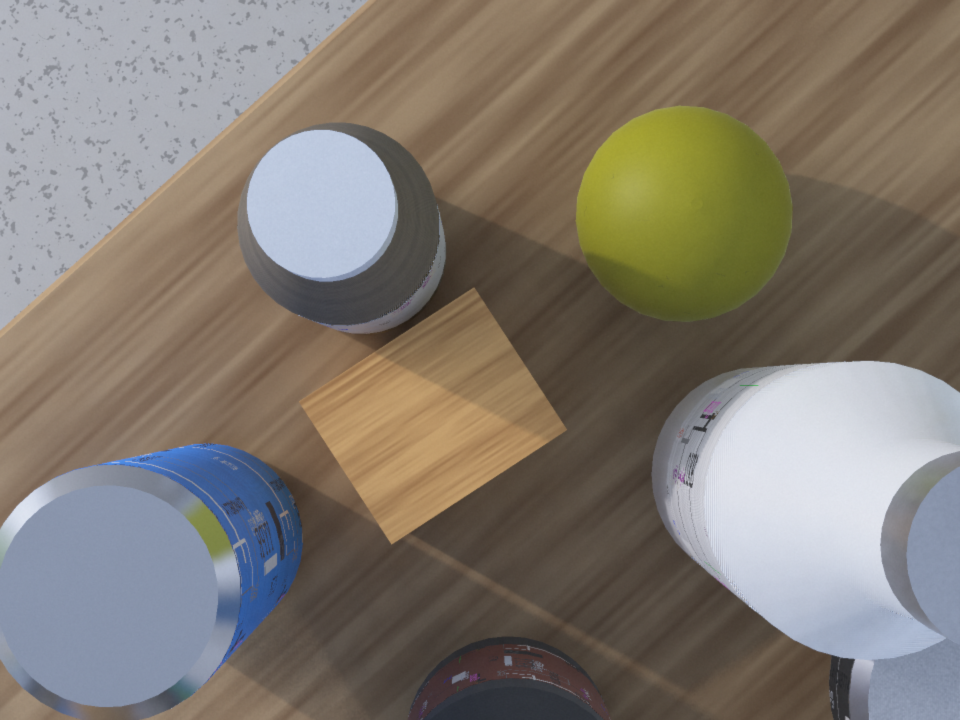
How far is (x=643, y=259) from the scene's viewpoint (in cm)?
44.0

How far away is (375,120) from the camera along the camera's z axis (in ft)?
1.61

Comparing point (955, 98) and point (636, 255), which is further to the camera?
point (955, 98)

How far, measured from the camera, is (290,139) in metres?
0.35

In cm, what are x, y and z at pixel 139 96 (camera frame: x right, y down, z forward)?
(-25.1, -19.4, 129.0)

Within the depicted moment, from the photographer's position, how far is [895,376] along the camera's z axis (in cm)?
34.4

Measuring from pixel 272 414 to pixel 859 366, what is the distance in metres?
0.20

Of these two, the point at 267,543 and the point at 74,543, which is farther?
the point at 267,543

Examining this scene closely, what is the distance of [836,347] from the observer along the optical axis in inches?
19.29

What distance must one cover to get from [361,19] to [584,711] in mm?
204

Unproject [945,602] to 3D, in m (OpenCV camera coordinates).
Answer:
(0.069, 0.036, 0.258)

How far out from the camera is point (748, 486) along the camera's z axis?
1.119 ft

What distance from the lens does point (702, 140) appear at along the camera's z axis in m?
0.44

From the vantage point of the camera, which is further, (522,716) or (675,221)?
(675,221)

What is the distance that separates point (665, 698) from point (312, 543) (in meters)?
0.11

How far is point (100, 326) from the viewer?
49.0 centimetres

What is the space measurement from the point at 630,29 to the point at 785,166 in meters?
0.06

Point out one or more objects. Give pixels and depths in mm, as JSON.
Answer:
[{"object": "bottle", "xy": [343, 229], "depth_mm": 354}, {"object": "block", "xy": [432, 415], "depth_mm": 441}]
